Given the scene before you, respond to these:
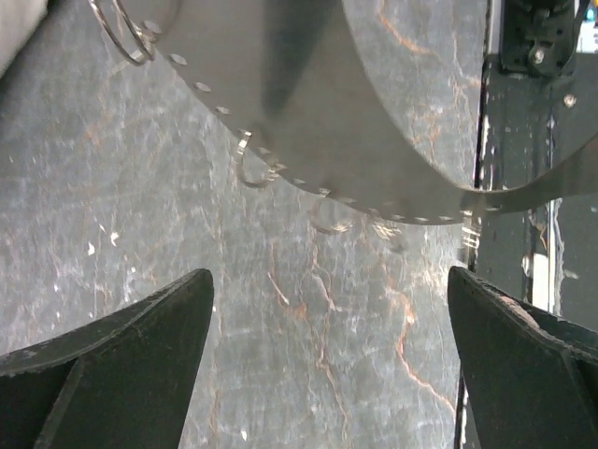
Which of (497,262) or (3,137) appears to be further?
(3,137)

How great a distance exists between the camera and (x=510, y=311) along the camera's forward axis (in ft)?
0.317

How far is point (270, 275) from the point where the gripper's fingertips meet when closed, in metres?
0.218

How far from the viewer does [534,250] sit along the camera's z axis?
0.325 metres

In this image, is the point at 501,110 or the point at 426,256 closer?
the point at 426,256

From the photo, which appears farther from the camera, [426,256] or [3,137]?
[3,137]

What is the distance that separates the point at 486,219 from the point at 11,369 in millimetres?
347

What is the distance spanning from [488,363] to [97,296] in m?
0.368

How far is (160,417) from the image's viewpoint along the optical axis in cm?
10.7

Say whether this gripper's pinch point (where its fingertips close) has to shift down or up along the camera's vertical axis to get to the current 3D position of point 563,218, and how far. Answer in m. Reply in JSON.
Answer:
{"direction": "up", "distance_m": 0.024}

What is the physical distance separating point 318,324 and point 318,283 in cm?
3.4

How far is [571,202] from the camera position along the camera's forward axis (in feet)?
1.087

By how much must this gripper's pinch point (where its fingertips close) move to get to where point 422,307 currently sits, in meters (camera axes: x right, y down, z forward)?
(0.092, 0.050, 0.179)

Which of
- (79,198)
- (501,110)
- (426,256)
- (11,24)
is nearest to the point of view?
(426,256)

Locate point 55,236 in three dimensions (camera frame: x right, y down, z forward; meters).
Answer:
(-0.239, 0.012, 0.417)

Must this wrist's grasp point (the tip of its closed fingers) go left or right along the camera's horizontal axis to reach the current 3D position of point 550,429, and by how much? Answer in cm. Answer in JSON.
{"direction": "right", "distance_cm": 3.9}

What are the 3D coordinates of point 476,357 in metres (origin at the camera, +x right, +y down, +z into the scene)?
(0.053, 0.040, 0.115)

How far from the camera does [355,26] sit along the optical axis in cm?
44.0

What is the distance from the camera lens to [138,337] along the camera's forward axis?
96 mm

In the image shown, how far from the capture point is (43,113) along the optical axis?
0.476m

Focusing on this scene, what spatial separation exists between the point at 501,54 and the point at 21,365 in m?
0.449

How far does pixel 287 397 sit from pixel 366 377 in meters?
0.066

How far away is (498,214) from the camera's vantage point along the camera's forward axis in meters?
0.343

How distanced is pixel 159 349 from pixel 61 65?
1.671ft

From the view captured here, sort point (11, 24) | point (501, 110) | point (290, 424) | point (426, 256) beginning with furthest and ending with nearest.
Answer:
point (11, 24), point (501, 110), point (426, 256), point (290, 424)

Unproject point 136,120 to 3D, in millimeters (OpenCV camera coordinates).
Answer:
(-173, -112, 449)

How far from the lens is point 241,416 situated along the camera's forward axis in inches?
12.87
